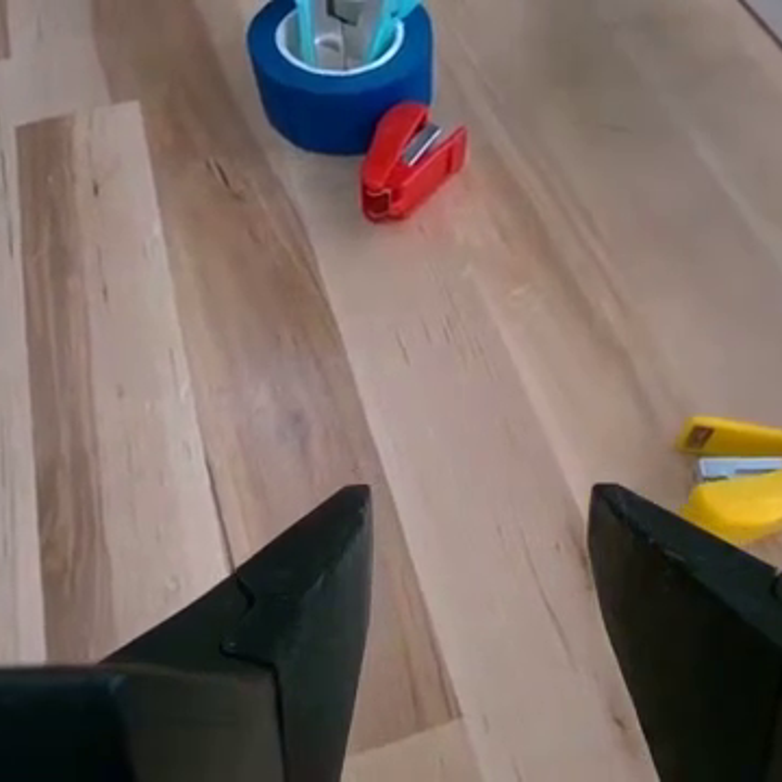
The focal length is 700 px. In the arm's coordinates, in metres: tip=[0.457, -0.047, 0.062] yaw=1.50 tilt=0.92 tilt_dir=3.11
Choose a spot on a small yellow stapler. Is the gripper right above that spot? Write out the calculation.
Small yellow stapler: pixel (774, 476)
Going straight down, the gripper lands at: (488, 618)
Error right in the picture ≈ 0.067 m
Error up in the picture ≈ 0.027 m
Picture right, in the arm's axes = (cos(yaw), sin(yaw)) = (cos(1.50), sin(1.50)) = (0.071, 0.997)
Picture up, in the arm's axes = (-sin(yaw), cos(yaw)) = (-0.997, 0.071)
Move = error right × picture right + error up × picture up = 0.067 × (0.071, 0.997) + 0.027 × (-0.997, 0.071) = (-0.022, 0.069) m
New position = tip + move = (0.457, -0.047) + (-0.022, 0.069) = (0.435, 0.022) m
Distance to move = √((-0.022)² + 0.069²) = 0.072 m
Lined up (within 0.02 m)? 0.072 ≥ 0.02, so no
